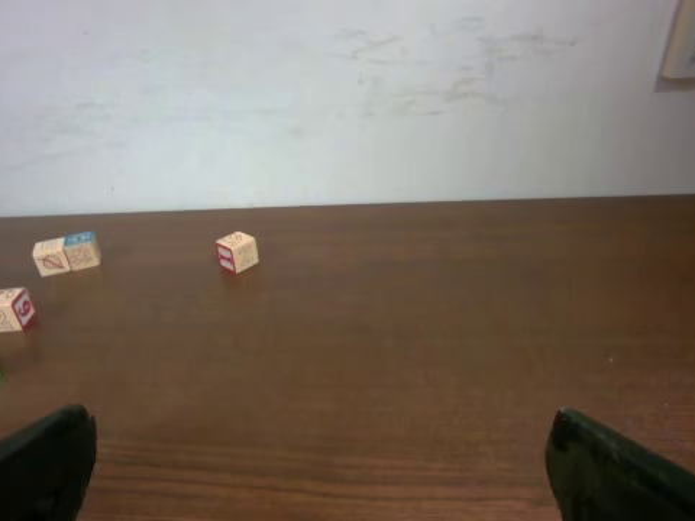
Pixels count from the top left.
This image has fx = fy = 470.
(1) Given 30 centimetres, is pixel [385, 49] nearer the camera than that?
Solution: No
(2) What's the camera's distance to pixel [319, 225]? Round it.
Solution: 59 centimetres
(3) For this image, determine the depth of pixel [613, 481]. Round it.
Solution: 8 centimetres
